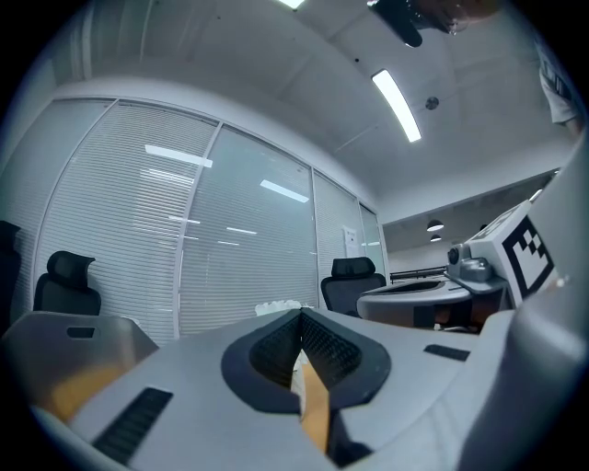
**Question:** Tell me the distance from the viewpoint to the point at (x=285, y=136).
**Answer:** approx. 4.6 feet

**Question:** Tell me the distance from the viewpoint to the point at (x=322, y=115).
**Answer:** approx. 6.1 feet

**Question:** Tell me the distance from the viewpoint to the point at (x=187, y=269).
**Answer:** approx. 2.1 feet

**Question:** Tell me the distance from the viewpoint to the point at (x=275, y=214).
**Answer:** approx. 3.6 feet

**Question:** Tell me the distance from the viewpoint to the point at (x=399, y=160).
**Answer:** approx. 8.3 feet

